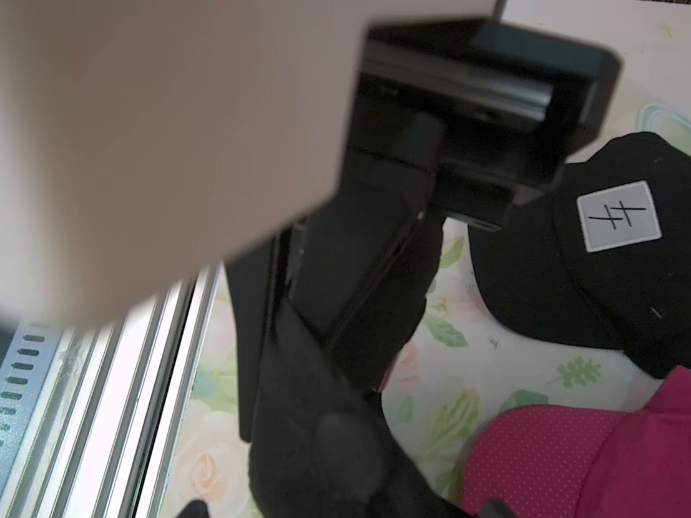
Question: Looking at this frame, how far are the fingertips from the patched black cap?
1) 16.3 centimeters 2) 31.6 centimeters
Answer: 2

